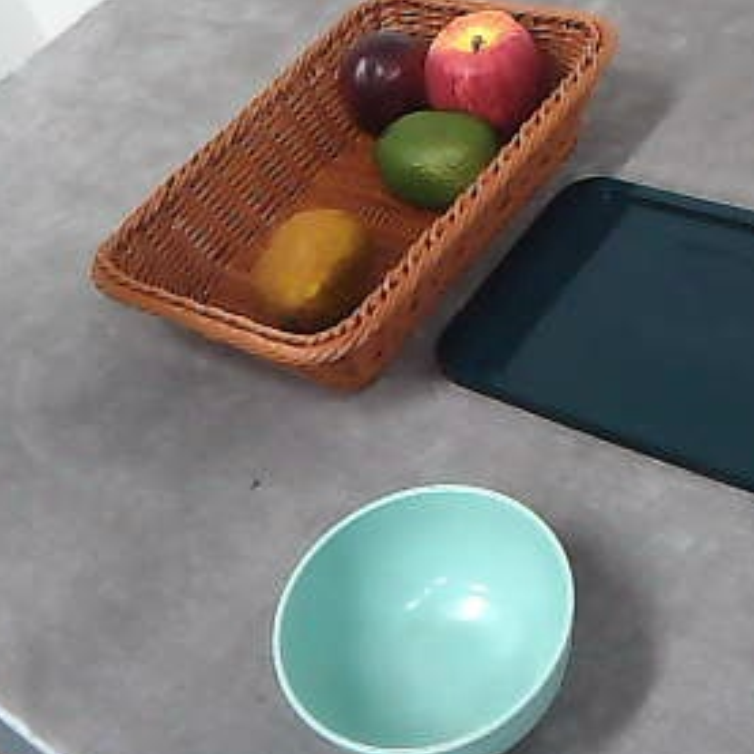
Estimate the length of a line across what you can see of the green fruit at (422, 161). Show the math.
True span ≈ 6.1 cm
Edge pixels: (393, 191), (470, 114)
Span in the image = √((470 - 393)² + (191 - 114)²) = 109 px
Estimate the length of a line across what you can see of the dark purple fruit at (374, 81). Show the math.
True span ≈ 5.1 cm
Edge pixels: (341, 81), (423, 81)
Span in the image = 423 - 341 = 82 px
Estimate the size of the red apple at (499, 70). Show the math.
True span ≈ 6.8 cm
Edge pixels: (430, 46), (540, 85)
Span in the image = √((540 - 430)² + (85 - 46)²) = 117 px
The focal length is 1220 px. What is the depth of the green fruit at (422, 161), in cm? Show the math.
Distance from the camera = focal length · true span / span in the image = 1220 · 6.1 / 109 = 68.3 cm
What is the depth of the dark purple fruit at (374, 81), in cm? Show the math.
Distance from the camera = focal length · true span / span in the image = 1220 · 5.1 / 82 = 75.9 cm
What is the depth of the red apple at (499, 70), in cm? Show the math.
Distance from the camera = focal length · true span / span in the image = 1220 · 6.8 / 117 = 70.9 cm
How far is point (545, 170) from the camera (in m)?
0.704
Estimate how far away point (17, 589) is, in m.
0.606
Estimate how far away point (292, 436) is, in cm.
63.2
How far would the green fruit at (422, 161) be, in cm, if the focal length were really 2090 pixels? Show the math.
Distance from the camera = focal length · true span / span in the image = 2090 · 6.1 / 109 = 117.0 cm
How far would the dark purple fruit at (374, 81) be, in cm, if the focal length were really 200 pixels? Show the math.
Distance from the camera = focal length · true span / span in the image = 200 · 5.1 / 82 = 12.4 cm
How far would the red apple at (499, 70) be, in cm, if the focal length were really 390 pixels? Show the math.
Distance from the camera = focal length · true span / span in the image = 390 · 6.8 / 117 = 22.7 cm
